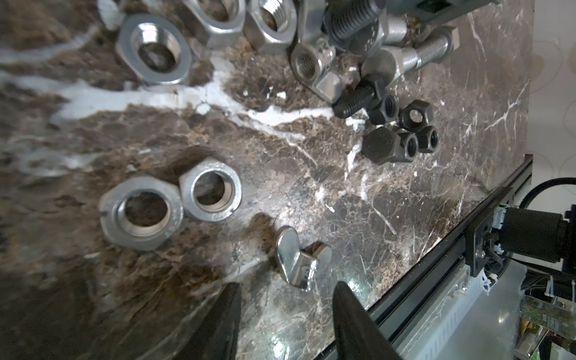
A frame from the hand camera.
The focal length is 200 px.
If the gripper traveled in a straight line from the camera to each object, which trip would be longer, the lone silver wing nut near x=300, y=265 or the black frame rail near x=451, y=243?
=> the black frame rail
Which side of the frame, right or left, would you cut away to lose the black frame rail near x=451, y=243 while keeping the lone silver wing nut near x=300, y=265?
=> right
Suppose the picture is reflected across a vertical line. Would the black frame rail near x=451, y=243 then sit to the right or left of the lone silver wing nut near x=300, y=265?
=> left
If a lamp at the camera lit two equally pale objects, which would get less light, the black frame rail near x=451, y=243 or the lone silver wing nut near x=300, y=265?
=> the black frame rail
